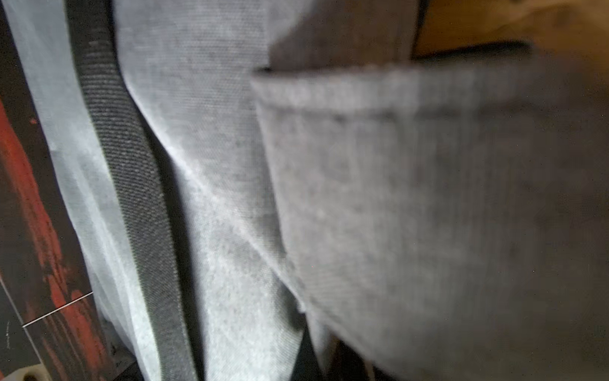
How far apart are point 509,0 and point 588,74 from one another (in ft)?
0.09

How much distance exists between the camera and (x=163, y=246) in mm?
106

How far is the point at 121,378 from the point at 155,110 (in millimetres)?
311

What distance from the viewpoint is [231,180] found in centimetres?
8.1

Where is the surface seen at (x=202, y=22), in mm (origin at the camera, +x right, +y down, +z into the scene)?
(-27, -42, 66)

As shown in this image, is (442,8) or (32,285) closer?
(442,8)

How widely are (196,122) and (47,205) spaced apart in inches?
22.80

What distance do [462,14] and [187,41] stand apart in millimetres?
80

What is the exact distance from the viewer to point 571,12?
0.06 m

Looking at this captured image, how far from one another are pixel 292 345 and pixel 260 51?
10.2 centimetres

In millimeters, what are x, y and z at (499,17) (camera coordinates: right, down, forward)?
(55, -46, 67)

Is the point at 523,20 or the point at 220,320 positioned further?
the point at 220,320

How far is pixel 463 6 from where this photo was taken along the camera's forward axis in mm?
70

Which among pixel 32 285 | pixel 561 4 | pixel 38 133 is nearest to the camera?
pixel 561 4

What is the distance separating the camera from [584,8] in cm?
5.7

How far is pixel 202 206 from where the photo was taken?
0.318ft

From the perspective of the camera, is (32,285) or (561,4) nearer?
(561,4)

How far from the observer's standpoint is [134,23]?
0.249 feet

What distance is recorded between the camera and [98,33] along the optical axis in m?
0.08

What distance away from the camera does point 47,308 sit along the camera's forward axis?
20.38 inches

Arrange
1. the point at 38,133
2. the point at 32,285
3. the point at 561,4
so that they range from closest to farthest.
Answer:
1. the point at 561,4
2. the point at 38,133
3. the point at 32,285

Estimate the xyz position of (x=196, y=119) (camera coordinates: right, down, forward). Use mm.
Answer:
(-32, -20, 76)

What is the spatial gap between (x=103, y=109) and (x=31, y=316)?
648 millimetres
